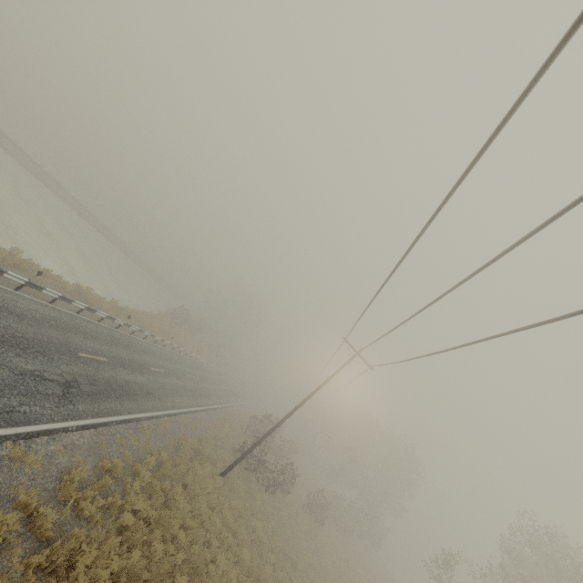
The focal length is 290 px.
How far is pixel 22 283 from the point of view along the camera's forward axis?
43.1ft

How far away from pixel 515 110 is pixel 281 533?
82.5 feet

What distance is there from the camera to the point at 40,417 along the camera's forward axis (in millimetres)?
9289

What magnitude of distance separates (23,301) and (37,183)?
34072mm

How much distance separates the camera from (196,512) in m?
12.9

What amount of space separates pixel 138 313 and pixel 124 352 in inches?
494

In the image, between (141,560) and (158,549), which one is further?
(158,549)

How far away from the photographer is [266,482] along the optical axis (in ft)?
81.7

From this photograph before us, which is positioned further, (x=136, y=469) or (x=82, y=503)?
(x=136, y=469)

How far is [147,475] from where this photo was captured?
11117 millimetres

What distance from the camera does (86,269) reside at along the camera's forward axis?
2803 cm

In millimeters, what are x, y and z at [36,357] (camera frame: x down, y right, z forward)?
(2508, -9669, 11070)

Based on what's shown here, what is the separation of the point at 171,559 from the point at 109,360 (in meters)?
10.2

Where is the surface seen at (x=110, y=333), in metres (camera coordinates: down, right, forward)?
(2.80, -11.94, 19.25)

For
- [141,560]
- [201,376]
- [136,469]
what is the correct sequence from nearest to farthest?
[141,560] < [136,469] < [201,376]

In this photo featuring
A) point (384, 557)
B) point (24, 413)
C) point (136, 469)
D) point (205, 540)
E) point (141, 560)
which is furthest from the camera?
point (384, 557)

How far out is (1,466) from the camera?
7355 millimetres

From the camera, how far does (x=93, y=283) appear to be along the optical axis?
26438mm

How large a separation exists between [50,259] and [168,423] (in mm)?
15819

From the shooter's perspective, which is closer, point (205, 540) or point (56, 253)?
point (205, 540)
